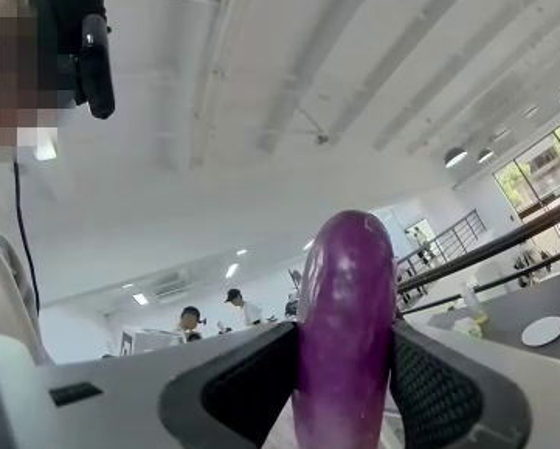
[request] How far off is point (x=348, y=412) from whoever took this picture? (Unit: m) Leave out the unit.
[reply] 0.09
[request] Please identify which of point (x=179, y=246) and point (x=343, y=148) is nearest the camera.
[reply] point (x=179, y=246)
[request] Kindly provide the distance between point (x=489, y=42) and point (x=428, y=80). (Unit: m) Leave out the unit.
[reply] 1.35
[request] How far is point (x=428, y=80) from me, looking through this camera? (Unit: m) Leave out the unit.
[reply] 3.40
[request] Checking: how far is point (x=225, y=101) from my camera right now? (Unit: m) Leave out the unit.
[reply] 2.72
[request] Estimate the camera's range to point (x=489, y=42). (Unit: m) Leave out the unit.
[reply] 2.34
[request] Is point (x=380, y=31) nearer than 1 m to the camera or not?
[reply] no
